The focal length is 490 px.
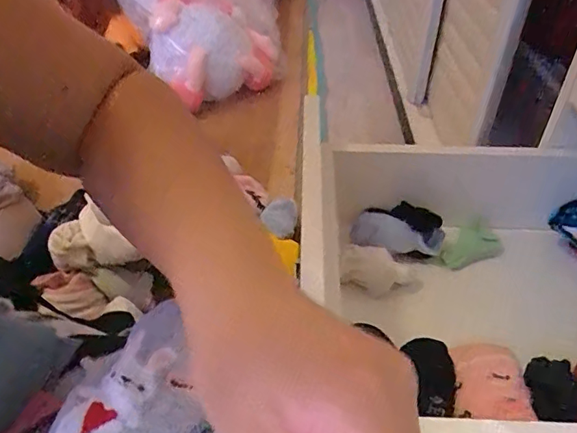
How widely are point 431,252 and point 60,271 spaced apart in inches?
17.32

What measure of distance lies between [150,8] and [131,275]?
632 millimetres

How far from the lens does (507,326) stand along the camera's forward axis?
61.4 cm

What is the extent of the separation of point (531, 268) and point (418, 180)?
0.224m

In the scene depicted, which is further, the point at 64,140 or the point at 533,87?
the point at 64,140

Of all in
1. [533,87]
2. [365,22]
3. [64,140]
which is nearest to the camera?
[533,87]

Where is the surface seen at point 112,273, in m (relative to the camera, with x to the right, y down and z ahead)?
(-0.201, 0.065, 0.565)

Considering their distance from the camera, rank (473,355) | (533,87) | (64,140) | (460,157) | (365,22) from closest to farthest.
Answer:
(473,355)
(460,157)
(533,87)
(64,140)
(365,22)

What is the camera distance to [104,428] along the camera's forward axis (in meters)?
0.217

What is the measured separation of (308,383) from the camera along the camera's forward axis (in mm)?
150

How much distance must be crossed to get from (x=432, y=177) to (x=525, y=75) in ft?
0.655

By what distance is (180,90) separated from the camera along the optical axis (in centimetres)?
101.2

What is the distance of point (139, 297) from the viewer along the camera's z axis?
1.862 ft

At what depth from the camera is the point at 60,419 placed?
0.725 ft

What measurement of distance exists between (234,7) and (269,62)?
0.421 ft

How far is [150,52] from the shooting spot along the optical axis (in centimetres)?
101.5

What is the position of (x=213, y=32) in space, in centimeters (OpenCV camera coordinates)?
(-13.9, -34.2, 91.9)

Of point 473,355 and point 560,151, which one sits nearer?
point 473,355

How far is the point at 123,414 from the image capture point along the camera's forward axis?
22.3cm

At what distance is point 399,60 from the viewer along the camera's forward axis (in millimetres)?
1257

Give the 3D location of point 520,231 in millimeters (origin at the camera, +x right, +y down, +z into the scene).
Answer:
(296, 19, 631)

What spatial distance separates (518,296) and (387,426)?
1.739ft
